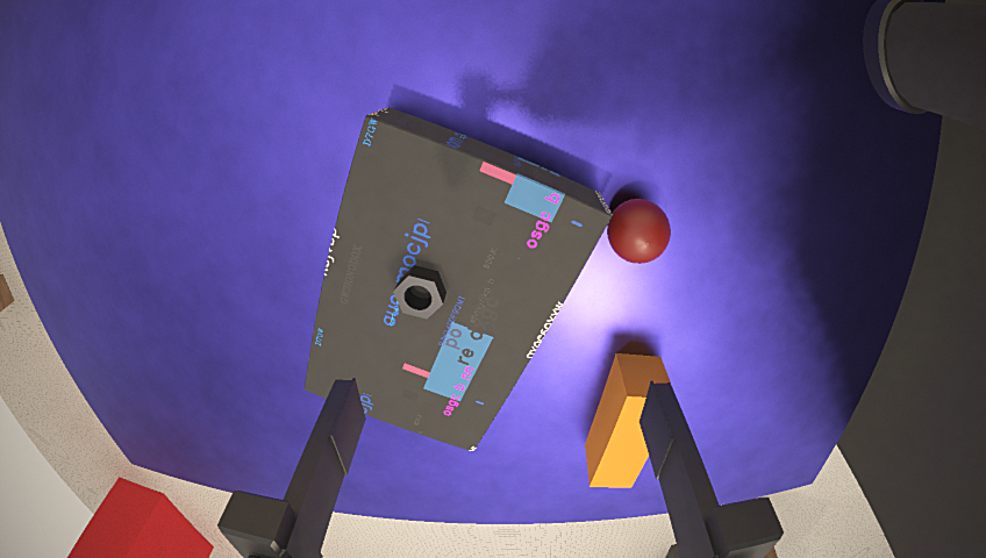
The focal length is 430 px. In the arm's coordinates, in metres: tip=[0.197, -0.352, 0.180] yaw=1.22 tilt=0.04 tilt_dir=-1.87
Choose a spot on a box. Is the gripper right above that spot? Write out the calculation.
Box: at (483, 257)
Spot straight below the gripper: (513, 243)
Offset right in the picture ≈ -0.017 m
Offset up in the picture ≈ -0.009 m
Picture right, in the arm's axes = (cos(yaw), sin(yaw)) = (cos(1.22), sin(1.22)) = (0.344, 0.939)
Picture up, in the arm's axes = (-sin(yaw), cos(yaw)) = (-0.939, 0.344)
Move = offset right * picture right + offset up * picture up = -0.017 * (0.344, 0.939) + (-0.009) * (-0.939, 0.344) = (0.003, -0.019) m
New position = tip + move = (0.197, -0.352) + (0.003, -0.019) = (0.200, -0.371) m
Length of the move = sqrt(0.003^2 + (-0.019)^2) = 0.019 m
Lined up (within 0.02 m)? 0.019 < 0.02, so yes
